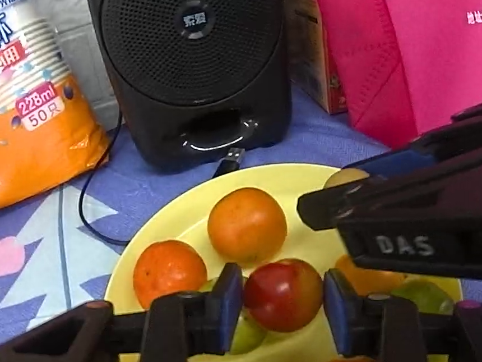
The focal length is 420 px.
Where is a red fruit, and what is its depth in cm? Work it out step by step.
Pixel: (283, 294)
Opposite edges: (283, 259), (283, 332)
Size in pixels = 332 - 259 = 73 px
Actual size ≈ 2.6 cm
Depth = focal length * actual size / size in pixels = 420 * 2.6 / 73 = 15.0 cm
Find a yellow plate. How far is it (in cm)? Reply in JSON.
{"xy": [165, 223], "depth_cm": 24.7}
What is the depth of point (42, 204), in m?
0.288
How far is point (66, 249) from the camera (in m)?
0.252
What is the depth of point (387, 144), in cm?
29.0
